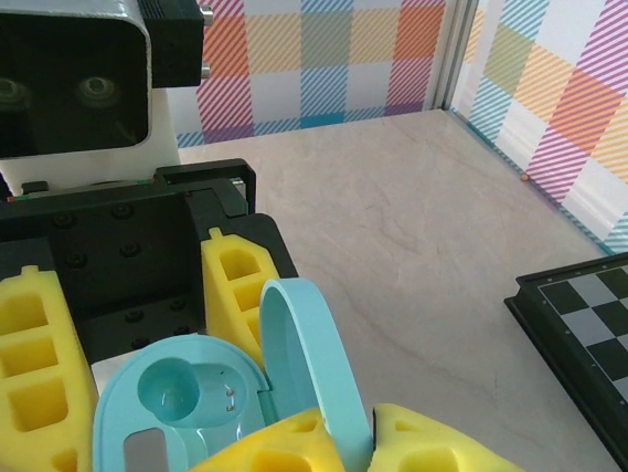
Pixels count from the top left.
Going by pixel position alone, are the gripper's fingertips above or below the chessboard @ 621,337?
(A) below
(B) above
(A) below
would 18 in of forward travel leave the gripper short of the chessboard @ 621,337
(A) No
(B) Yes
(A) No
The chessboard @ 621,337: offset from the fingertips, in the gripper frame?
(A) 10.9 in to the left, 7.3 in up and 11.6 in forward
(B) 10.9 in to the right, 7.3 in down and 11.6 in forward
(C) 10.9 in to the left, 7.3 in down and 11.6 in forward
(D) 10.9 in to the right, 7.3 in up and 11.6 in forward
(B) 10.9 in to the right, 7.3 in down and 11.6 in forward
